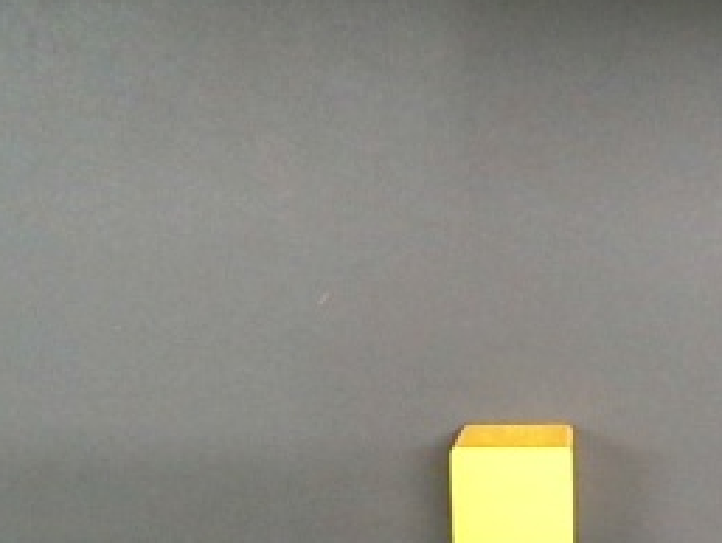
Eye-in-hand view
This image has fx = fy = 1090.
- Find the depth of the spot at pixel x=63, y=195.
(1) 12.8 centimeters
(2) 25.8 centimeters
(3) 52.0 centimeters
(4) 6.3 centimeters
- (3)
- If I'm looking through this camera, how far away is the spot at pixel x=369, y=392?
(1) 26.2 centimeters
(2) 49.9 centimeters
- (2)
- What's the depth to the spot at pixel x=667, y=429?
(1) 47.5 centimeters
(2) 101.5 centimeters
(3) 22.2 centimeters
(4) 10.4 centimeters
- (1)
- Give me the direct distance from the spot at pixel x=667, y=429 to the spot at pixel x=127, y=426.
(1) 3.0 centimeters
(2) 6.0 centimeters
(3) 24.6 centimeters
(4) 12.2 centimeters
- (3)
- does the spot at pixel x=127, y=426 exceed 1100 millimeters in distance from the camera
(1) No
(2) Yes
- (1)
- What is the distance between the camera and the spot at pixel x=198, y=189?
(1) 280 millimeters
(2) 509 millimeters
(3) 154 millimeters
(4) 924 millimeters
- (2)
